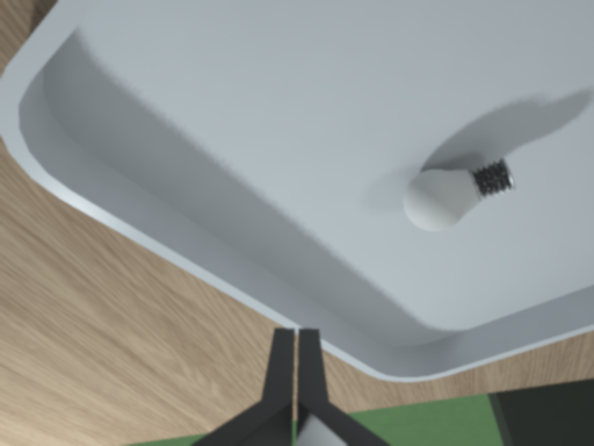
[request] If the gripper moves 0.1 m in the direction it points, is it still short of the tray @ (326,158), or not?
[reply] No.
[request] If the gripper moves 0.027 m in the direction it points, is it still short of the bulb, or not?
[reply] Yes.
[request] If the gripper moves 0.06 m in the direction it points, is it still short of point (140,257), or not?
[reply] Yes.
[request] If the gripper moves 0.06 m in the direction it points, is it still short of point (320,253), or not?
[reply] Yes.
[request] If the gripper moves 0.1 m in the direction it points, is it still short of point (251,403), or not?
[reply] Yes.
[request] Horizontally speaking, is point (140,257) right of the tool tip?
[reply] No.
